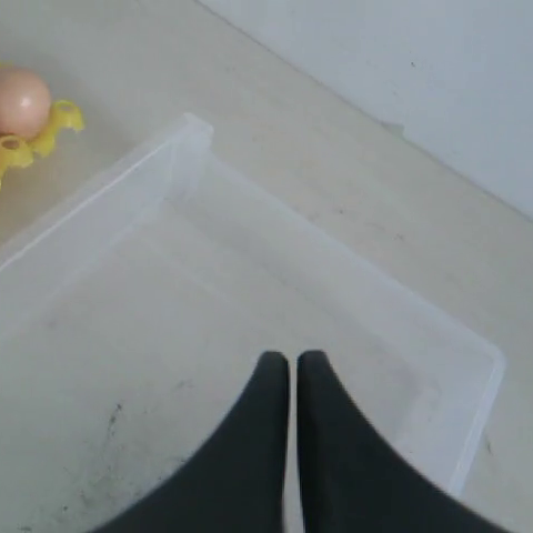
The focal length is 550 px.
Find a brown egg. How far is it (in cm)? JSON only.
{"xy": [8, 99], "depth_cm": 32.4}
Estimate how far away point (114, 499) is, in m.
0.272
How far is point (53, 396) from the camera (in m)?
0.292
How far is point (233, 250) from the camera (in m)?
0.378
